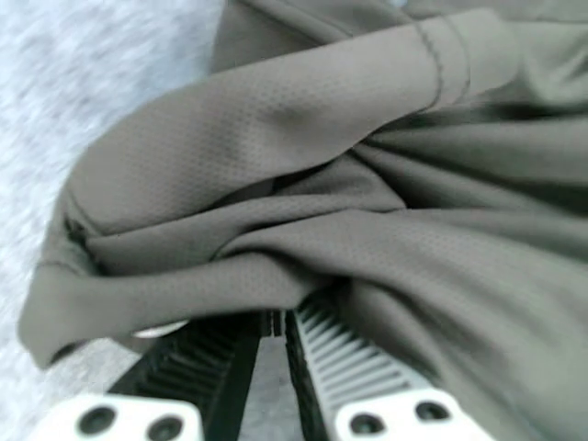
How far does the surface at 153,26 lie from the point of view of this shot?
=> 5.6 in.
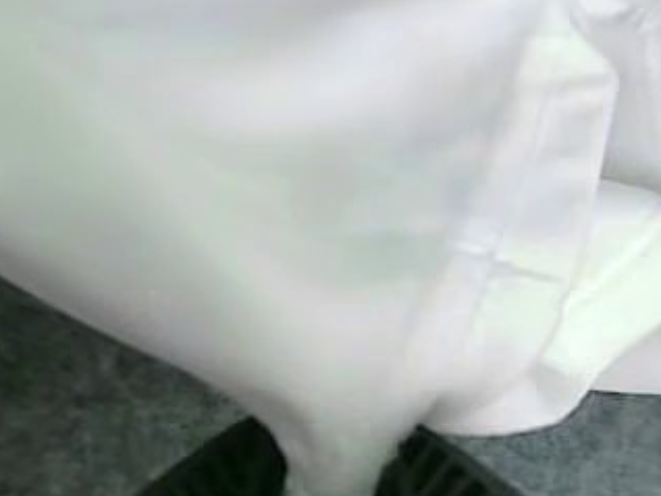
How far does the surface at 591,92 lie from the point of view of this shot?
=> 6.7 in.
